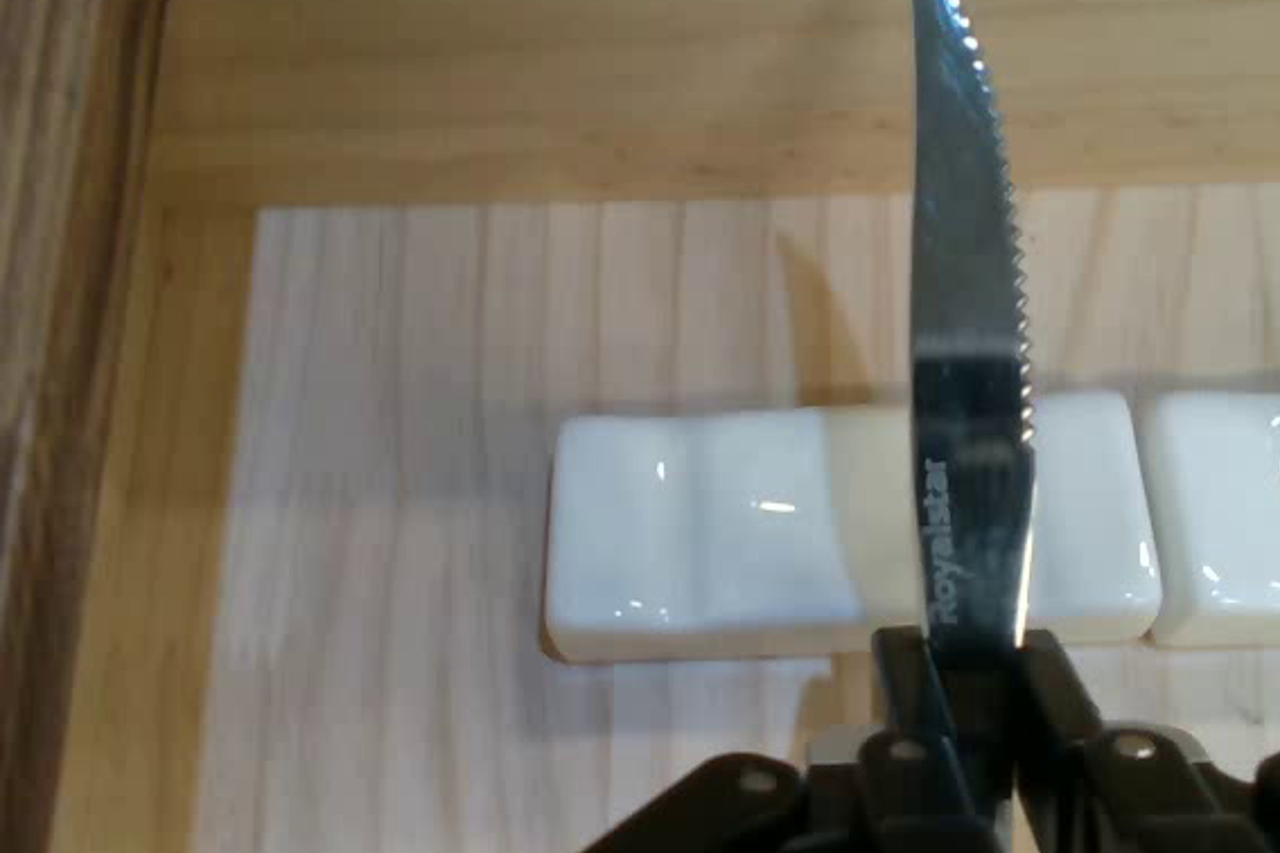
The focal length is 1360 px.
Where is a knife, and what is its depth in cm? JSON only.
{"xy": [974, 382], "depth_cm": 16.8}
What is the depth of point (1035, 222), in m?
0.275
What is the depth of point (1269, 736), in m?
0.242
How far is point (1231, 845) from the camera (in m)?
0.111
